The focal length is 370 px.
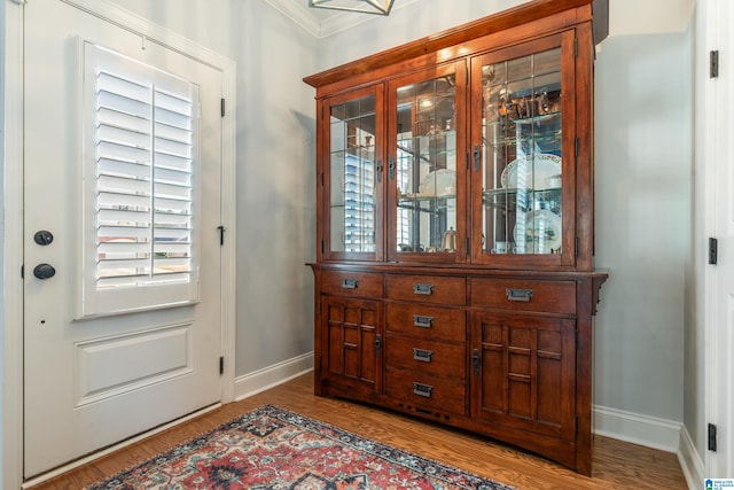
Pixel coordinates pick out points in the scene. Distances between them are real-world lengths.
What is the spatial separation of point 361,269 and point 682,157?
188 centimetres

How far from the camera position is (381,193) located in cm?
241

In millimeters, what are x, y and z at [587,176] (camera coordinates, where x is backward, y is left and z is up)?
(-1779, -1050, 327)

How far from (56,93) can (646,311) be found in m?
3.22

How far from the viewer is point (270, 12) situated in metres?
2.90

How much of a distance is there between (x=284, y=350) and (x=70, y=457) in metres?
1.46

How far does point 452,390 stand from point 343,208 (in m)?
1.35

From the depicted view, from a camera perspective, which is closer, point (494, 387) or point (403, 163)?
point (494, 387)

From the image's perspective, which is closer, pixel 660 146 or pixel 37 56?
pixel 37 56

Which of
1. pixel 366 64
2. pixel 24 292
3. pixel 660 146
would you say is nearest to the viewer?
pixel 24 292

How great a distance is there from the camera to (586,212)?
1782 mm

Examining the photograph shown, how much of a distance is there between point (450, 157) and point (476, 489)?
5.58 ft

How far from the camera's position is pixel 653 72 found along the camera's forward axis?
6.72ft

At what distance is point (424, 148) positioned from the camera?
2326 millimetres

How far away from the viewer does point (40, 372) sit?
173 centimetres

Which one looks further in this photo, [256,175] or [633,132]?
[256,175]

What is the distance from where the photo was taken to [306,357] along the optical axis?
327 centimetres

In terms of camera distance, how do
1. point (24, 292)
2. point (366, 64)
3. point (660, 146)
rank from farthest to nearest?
1. point (366, 64)
2. point (660, 146)
3. point (24, 292)

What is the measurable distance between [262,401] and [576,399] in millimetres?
1951

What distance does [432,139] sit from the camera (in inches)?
90.2

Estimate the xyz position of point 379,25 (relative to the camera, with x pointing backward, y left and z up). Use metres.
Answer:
(-3.10, -0.10, 1.82)

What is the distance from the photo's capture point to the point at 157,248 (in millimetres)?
2129

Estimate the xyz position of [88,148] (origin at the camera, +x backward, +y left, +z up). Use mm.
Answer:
(-1864, 1385, 480)
